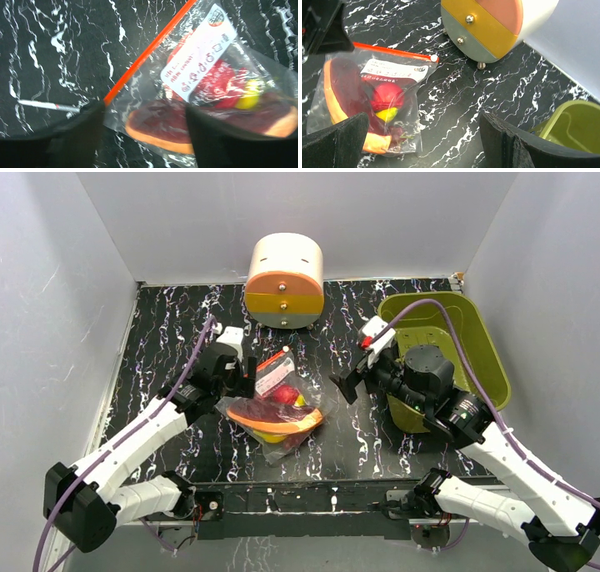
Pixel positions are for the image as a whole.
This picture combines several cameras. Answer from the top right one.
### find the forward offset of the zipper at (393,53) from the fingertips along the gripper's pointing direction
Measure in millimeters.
285 mm forward.

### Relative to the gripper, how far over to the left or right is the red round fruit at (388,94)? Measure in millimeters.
Estimate: 84 mm to the left.

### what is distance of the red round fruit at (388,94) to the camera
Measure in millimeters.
Around 393 mm.

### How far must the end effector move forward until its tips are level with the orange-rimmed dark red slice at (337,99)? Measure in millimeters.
Roughly 156 mm.

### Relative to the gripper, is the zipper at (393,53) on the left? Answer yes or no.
Yes.

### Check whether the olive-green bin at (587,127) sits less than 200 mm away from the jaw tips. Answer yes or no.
No.

